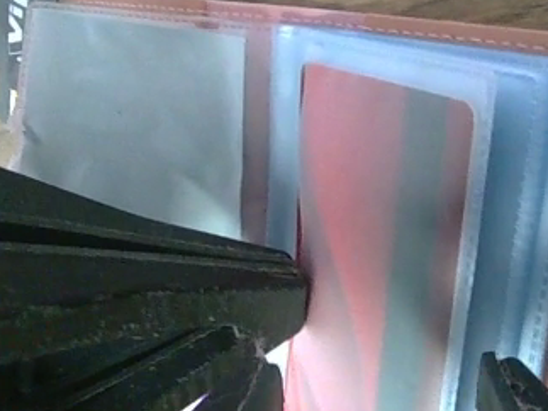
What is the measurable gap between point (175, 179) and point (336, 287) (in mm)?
54

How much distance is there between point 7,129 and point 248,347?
174mm

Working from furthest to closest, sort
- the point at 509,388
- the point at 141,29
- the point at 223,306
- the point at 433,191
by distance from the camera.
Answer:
the point at 141,29, the point at 223,306, the point at 433,191, the point at 509,388

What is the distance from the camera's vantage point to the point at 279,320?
0.14 m

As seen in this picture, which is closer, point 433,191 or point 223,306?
point 433,191

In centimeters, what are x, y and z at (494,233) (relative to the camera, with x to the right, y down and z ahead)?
(3.3, 0.4, 9.6)

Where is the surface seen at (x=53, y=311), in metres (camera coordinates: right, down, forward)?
(-0.034, 0.016, 0.109)

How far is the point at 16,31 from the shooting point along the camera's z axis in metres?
0.25

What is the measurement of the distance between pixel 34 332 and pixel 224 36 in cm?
7.5

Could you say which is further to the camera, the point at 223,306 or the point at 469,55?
the point at 223,306

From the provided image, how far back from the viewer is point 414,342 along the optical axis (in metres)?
0.11

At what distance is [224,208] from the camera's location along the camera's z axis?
0.16 m

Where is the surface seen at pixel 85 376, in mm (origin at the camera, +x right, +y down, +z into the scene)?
(-38, 35, 144)

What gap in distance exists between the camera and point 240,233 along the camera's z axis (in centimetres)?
15.7

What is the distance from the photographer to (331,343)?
13.5cm

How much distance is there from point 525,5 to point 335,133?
0.04 metres

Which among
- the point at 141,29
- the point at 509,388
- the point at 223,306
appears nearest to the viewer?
the point at 509,388

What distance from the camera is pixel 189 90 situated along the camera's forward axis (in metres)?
0.16

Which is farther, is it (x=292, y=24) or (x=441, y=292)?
(x=292, y=24)

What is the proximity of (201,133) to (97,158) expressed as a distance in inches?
1.40

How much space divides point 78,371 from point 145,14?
93mm

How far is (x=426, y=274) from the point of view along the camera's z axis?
10.6 cm

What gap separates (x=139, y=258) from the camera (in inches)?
4.86
